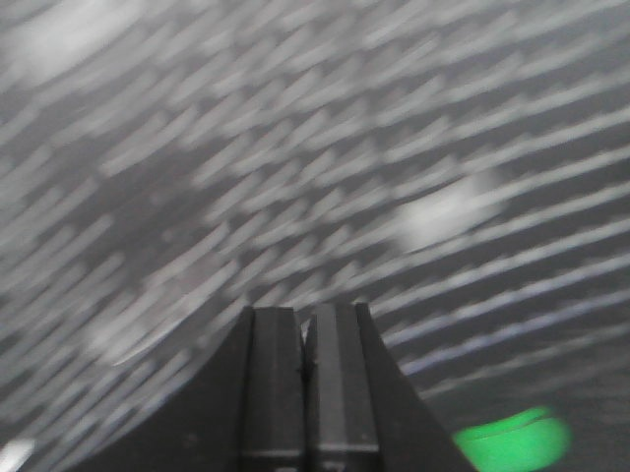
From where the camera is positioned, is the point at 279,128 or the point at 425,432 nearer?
the point at 425,432

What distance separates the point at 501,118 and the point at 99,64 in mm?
159

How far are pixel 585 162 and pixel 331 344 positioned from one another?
0.548ft

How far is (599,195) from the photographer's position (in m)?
0.211

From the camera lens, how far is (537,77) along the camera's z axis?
0.641ft

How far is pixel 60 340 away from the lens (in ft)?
0.685

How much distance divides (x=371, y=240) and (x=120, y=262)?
4.20 inches

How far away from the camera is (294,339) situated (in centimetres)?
9.8

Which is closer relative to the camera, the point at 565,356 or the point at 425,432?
the point at 425,432

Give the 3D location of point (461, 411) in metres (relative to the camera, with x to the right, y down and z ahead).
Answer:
(0.074, 0.093, 0.231)

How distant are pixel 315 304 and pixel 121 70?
124mm

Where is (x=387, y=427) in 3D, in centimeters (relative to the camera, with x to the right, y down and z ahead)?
(1.3, 3.2, 7.3)

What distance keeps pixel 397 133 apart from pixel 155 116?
9.7 centimetres

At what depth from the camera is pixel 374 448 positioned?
0.069 metres

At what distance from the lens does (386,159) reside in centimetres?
20.1

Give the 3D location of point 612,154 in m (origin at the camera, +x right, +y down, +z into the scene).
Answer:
(0.130, -0.025, 0.207)

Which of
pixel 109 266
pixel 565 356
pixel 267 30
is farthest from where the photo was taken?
pixel 565 356

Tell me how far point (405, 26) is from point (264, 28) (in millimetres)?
54

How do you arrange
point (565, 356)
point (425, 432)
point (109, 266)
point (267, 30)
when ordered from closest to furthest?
point (425, 432) < point (267, 30) < point (109, 266) < point (565, 356)

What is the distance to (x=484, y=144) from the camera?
7.90 inches

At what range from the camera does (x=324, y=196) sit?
203 mm

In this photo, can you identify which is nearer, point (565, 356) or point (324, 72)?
point (324, 72)

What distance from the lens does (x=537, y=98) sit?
0.649 feet
